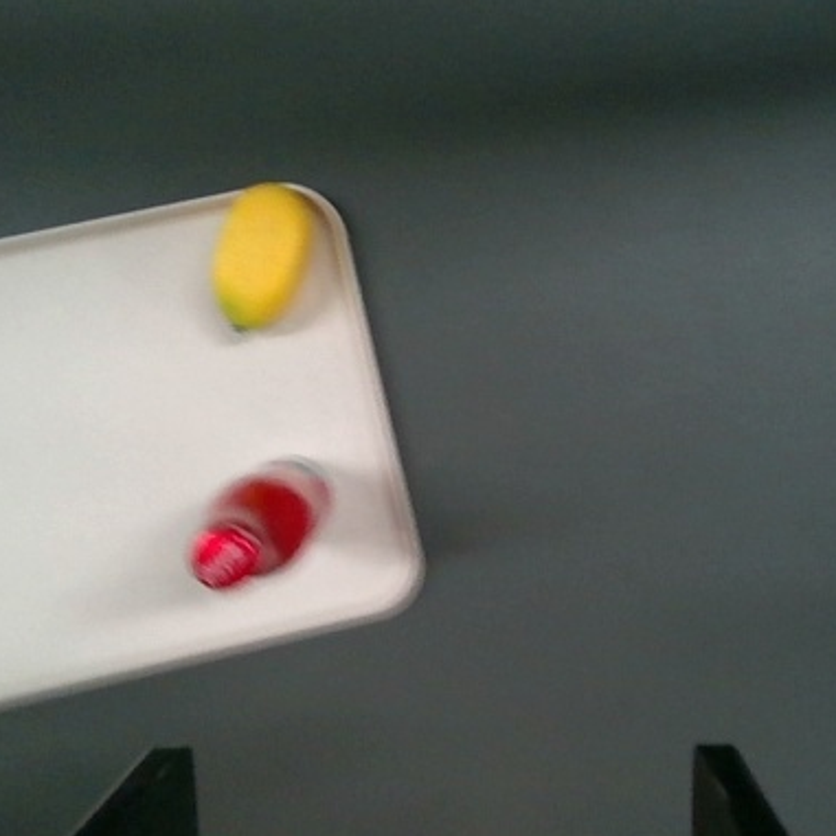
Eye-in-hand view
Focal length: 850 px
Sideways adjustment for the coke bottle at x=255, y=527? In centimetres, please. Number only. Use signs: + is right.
-10
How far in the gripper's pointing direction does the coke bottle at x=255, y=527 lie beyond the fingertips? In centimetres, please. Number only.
25
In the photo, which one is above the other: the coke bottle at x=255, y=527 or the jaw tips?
the coke bottle at x=255, y=527
